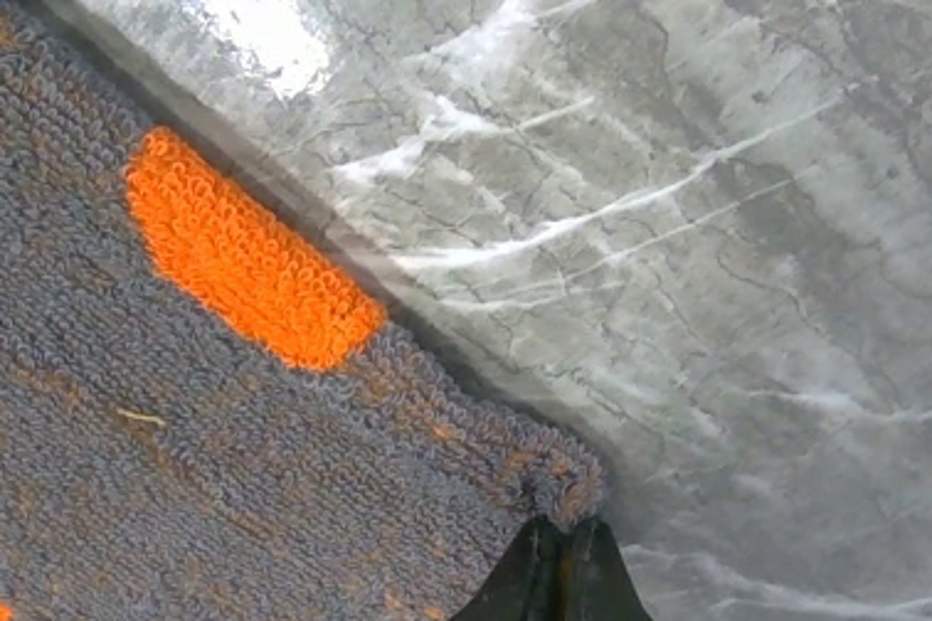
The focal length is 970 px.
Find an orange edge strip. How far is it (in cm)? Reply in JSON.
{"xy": [218, 242], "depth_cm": 12.9}
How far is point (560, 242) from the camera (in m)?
0.129
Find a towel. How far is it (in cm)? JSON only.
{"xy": [129, 462], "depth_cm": 14.5}
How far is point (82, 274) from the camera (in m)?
0.132
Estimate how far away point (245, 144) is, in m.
0.126
